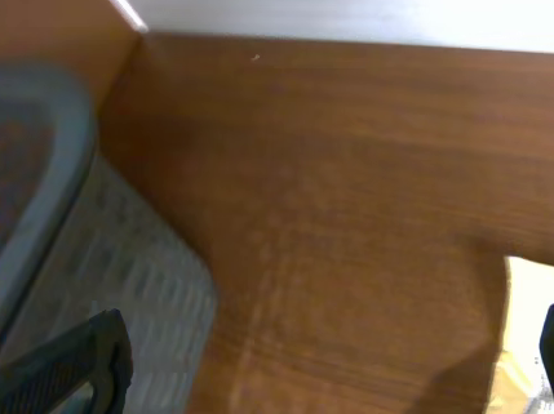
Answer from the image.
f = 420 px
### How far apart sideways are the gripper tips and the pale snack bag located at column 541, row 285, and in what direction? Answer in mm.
right 173 mm

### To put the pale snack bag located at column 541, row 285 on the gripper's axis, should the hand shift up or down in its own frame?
down

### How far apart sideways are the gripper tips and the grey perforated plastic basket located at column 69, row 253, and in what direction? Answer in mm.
left 140 mm

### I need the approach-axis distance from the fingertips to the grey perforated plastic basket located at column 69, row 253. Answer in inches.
4.3 in

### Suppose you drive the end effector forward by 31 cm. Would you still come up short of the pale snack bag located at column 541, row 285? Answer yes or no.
no

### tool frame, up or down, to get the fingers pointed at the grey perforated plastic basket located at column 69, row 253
down

